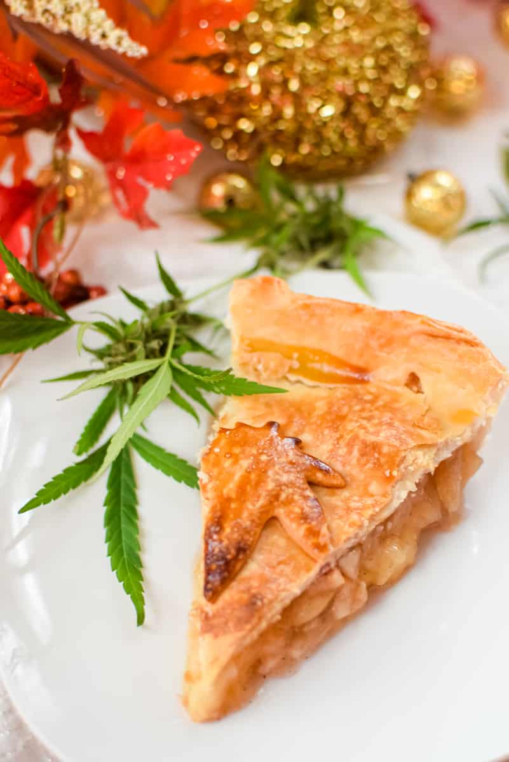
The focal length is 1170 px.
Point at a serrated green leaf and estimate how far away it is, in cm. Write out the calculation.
Pixel: (124, 531)
Endpoints: (121, 450), (138, 625)
Span in the image = √((138 − 121)² + (625 − 450)²) = 176 px
Real span ≈ 5.2 cm
Depth = focal length × real span ÷ span in the image = 1170 × 5.2 ÷ 176 = 34.6 cm
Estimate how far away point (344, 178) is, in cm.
52.6
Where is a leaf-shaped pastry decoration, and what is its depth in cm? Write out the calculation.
Pixel: (258, 498)
Endpoints: (205, 597), (291, 437)
Span in the image = √((291 − 205)² + (597 − 437)²) = 182 px
Real span ≈ 5.4 cm
Depth = focal length × real span ÷ span in the image = 1170 × 5.4 ÷ 182 = 34.7 cm
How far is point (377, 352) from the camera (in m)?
0.379
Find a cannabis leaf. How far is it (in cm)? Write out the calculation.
Pixel: (134, 397)
Endpoints: (137, 620), (159, 260)
Span in the image = √((159 − 137)² + (620 − 260)²) = 361 px
Real span ≈ 11.4 cm
Depth = focal length × real span ÷ span in the image = 1170 × 11.4 ÷ 361 = 36.9 cm
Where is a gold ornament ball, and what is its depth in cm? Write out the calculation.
Pixel: (79, 190)
Endpoints: (48, 165), (103, 209)
Span in the image = √((103 − 48)² + (209 − 165)²) = 70 px
Real span ≈ 2.9 cm
Depth = focal length × real span ÷ span in the image = 1170 × 2.9 ÷ 70 = 48.5 cm
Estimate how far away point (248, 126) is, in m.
0.486
